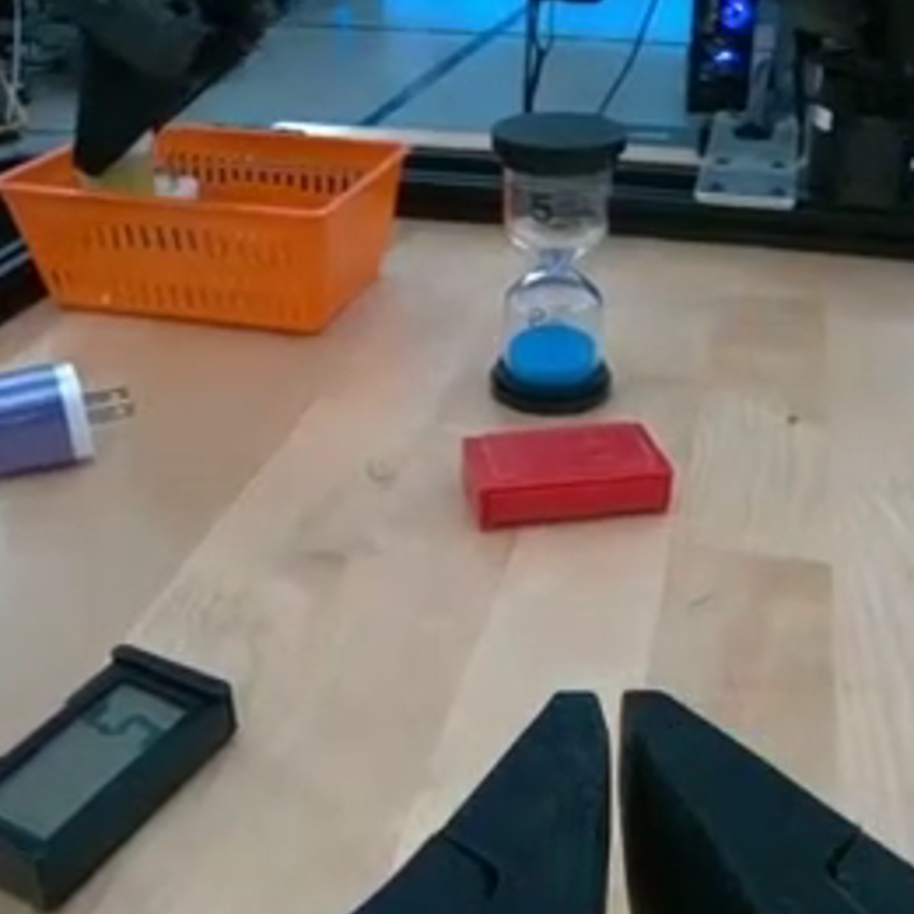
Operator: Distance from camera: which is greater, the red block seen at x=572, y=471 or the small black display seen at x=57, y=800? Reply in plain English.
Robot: It's the red block.
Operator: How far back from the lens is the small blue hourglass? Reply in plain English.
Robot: 37.0 centimeters, roughly.
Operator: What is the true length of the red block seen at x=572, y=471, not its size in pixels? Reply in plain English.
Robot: Roughly 6.4 centimeters at its longest.
